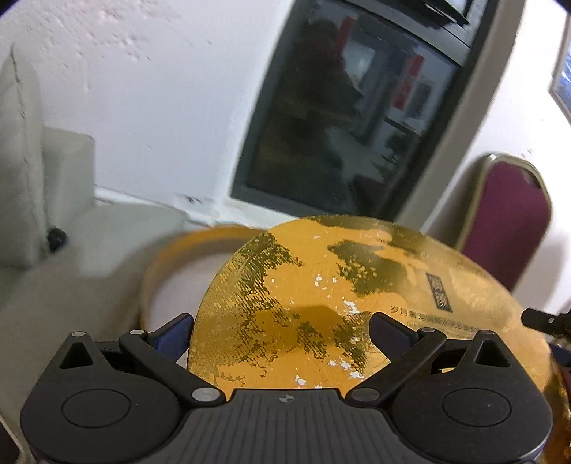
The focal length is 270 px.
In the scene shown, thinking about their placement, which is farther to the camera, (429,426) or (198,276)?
(198,276)

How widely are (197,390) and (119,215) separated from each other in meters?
0.546

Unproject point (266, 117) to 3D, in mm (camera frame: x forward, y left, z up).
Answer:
(629, 46, 282)

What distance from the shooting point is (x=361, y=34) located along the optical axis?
0.499m

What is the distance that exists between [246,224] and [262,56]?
1.274 feet

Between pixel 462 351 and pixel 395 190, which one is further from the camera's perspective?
pixel 395 190

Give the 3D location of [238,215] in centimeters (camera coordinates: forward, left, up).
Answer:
(67.5, 11.7, 4.2)

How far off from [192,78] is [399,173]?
0.571m

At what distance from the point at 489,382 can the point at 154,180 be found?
0.670 metres

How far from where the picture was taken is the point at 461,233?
55.8 cm

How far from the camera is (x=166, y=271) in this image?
1.285 ft

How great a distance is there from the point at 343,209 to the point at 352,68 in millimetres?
393

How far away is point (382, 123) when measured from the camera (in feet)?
2.049

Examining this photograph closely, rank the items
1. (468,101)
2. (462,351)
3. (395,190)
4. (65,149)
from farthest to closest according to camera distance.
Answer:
(395,190)
(468,101)
(65,149)
(462,351)

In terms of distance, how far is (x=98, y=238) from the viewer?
0.425 metres

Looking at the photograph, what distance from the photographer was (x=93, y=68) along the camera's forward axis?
16.61 inches

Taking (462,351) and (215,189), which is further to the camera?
(215,189)

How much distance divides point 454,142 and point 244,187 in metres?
0.571

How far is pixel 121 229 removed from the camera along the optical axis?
459 mm

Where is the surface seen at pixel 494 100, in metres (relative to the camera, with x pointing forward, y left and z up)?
(0.437, -0.480, 0.316)

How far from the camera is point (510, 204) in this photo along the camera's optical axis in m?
0.527

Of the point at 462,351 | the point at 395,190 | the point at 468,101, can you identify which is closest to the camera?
the point at 462,351

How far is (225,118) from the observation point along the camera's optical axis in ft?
1.691
